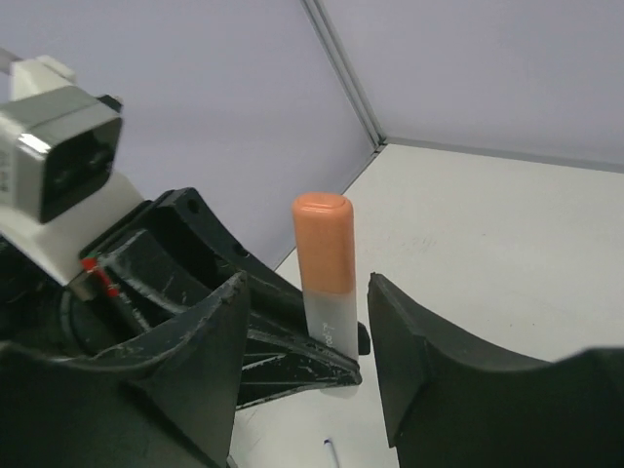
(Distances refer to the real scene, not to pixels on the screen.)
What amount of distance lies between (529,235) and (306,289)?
1.770 feet

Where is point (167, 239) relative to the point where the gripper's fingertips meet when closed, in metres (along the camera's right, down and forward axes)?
(-0.071, -0.016, 0.037)

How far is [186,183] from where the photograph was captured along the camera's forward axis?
2.423 ft

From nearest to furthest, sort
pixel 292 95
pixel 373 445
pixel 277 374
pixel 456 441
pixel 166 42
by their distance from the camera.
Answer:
pixel 456 441
pixel 277 374
pixel 373 445
pixel 166 42
pixel 292 95

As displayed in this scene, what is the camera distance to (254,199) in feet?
2.77

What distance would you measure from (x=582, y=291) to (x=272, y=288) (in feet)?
1.58

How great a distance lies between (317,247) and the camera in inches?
5.85

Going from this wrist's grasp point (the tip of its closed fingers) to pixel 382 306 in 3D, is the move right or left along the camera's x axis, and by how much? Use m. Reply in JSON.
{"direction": "right", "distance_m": 0.023}

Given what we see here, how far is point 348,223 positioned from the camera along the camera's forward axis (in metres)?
0.14

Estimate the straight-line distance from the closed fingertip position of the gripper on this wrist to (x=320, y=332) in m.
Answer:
0.04

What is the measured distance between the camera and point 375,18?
70.9 centimetres

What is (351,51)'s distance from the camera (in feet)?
2.71

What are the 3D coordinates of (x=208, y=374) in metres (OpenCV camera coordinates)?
(-0.025, 0.033, 0.089)

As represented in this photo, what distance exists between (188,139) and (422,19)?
0.47 m

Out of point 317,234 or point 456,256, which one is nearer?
point 317,234

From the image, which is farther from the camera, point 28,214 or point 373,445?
point 373,445

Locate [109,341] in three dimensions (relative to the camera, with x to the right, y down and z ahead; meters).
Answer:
(-0.092, 0.048, 0.170)

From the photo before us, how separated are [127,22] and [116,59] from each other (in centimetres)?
6.0

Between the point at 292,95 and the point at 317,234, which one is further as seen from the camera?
the point at 292,95

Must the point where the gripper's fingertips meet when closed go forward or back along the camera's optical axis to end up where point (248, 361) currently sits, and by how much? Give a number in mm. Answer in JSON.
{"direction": "forward", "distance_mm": 34}

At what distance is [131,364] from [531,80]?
0.70 metres

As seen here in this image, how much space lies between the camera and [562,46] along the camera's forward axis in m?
0.52

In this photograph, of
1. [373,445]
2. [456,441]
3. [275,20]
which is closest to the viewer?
[456,441]

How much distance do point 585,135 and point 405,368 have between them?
677 millimetres

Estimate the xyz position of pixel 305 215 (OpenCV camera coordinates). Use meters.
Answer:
(-0.003, -0.008, 0.142)

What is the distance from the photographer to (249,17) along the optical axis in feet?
2.35

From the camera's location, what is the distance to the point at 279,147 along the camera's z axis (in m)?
0.84
